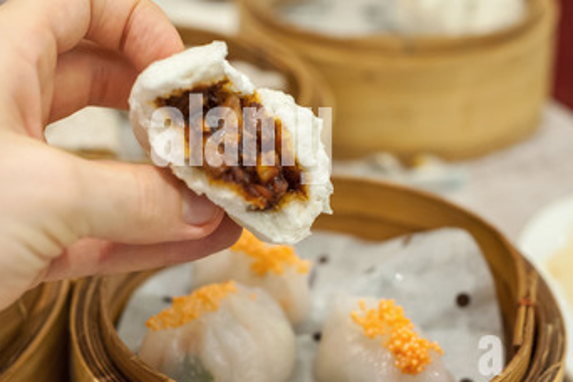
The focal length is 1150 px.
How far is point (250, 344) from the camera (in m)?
0.381
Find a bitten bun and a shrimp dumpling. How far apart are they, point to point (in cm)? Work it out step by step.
Bitten bun: pixel (200, 178), depth ≈ 31.3 cm
Shrimp dumpling: pixel (221, 340), depth ≈ 38.2 cm
Offset across the image ≈ 5.5 cm
Depth offset = 38.2 − 31.3 = 6.9 cm
Distance = √(offset across the image² + depth offset²) = √(5.5² + 6.9²) = 8.8 cm
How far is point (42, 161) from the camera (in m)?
0.285
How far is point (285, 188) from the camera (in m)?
0.325
